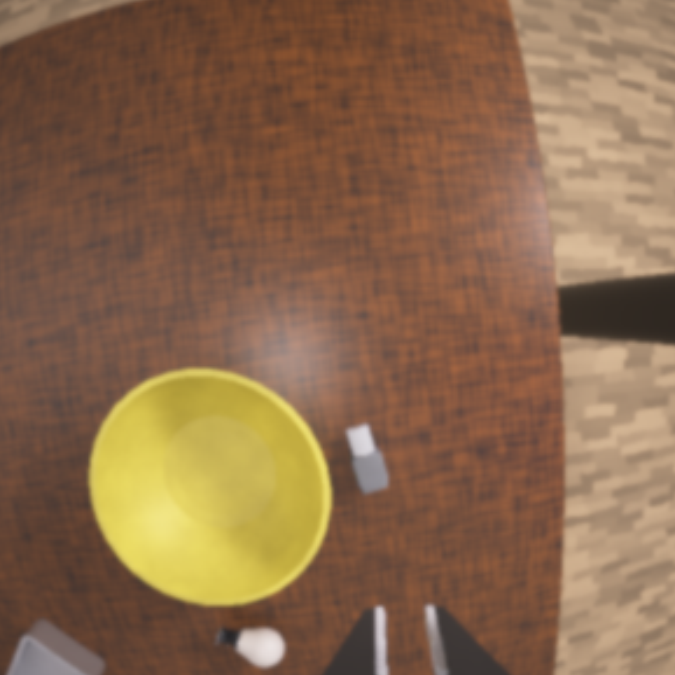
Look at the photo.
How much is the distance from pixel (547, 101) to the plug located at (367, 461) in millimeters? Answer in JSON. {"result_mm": 1000}
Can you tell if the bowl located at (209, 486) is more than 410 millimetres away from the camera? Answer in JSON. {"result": false}
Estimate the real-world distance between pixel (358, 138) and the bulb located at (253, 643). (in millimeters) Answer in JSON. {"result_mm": 302}
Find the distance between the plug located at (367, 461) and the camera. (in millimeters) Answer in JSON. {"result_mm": 261}
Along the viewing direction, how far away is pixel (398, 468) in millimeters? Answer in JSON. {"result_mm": 274}
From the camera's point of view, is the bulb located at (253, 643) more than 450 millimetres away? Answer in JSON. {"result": false}
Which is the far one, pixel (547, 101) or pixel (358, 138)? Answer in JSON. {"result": "pixel (547, 101)"}
